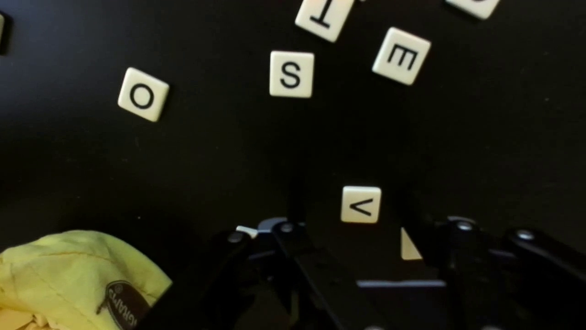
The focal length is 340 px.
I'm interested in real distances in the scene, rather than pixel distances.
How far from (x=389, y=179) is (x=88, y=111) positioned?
15.0cm

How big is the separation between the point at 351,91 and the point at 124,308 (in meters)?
0.147

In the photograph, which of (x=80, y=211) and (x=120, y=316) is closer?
(x=120, y=316)

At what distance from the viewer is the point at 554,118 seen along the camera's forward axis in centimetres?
15.4

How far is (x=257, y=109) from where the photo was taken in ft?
0.516

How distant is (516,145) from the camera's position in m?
0.159

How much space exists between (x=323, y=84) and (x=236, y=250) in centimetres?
8.4

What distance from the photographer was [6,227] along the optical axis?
18.7 centimetres

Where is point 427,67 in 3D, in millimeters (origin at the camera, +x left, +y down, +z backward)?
(-58, -44, -148)

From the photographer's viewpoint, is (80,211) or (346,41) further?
(80,211)

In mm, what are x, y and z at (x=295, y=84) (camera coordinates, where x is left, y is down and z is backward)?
(0, -38, -152)

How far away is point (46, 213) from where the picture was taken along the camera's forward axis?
0.182 meters

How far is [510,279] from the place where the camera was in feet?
0.381

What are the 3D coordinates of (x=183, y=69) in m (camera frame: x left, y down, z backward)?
(0.051, -0.044, -0.152)

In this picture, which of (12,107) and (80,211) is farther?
(80,211)

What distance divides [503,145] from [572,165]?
0.036 m

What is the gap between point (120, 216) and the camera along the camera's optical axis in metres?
0.182

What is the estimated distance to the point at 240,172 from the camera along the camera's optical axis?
0.556 feet

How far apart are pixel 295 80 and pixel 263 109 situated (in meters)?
0.020

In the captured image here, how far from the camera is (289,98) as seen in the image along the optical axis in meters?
0.155
